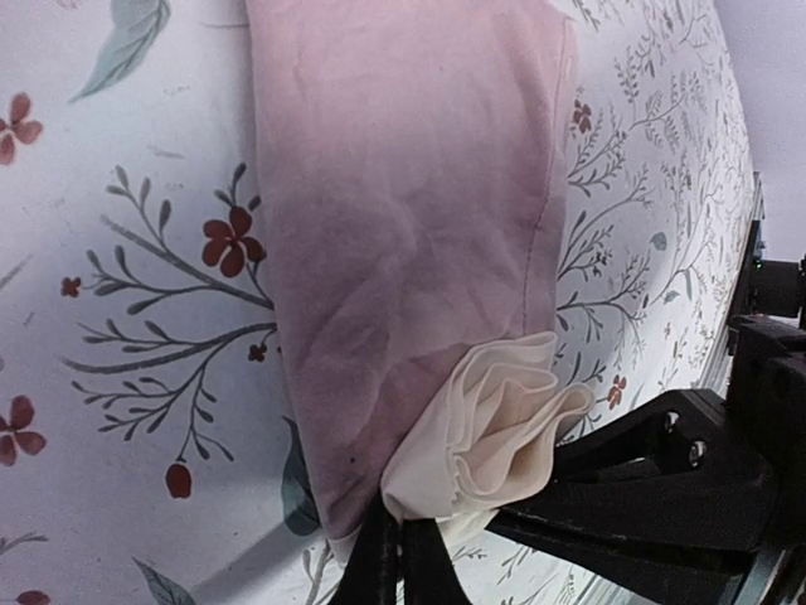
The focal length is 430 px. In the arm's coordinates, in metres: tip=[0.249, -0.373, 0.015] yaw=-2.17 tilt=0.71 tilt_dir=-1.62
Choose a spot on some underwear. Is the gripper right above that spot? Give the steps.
Underwear: at (403, 227)
Spot straight below the gripper: (372, 492)
Offset right in the image ≈ 0.008 m
Offset up in the image ≈ 0.067 m
Image right, in the arm's axes = (cos(yaw), sin(yaw)) = (cos(-2.17), sin(-2.17)) = (-0.564, -0.826)
Image up, in the arm's axes = (-sin(yaw), cos(yaw)) = (0.826, -0.564)
Move = offset right × image right + offset up × image up = 0.008 × (-0.564, -0.826) + 0.067 × (0.826, -0.564) = (0.051, -0.044) m
New position = tip + move = (0.249, -0.373) + (0.051, -0.044) = (0.300, -0.417) m
Distance to move = √(0.051² + (-0.044)²) = 0.067 m
Lined up (within 0.02 m)? 0.067 ≥ 0.02, so no
